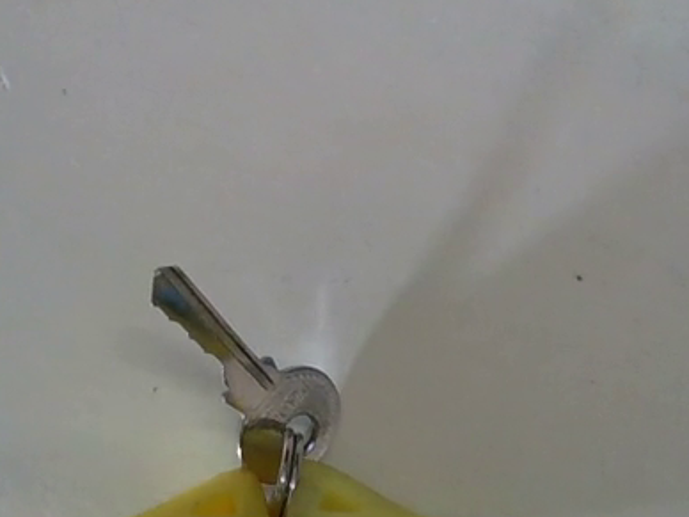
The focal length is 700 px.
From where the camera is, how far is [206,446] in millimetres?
93

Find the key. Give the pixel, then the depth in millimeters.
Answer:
[231, 352], 93 millimeters

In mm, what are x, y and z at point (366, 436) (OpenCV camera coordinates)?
(3, 24, 94)

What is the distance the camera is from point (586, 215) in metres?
0.096

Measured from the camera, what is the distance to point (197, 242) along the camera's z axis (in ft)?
0.307

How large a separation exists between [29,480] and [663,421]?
8.6 cm

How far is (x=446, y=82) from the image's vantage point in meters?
0.095

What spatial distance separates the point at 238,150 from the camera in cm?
9.4

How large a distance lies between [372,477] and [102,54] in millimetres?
69

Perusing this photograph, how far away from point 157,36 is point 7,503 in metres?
0.068

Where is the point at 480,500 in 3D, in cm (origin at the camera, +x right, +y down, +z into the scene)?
(1.8, 3.2, 9.5)

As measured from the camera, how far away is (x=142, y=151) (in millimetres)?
93

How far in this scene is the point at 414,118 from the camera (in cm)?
9.5

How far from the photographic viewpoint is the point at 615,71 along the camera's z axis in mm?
96

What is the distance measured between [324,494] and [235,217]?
0.123 ft
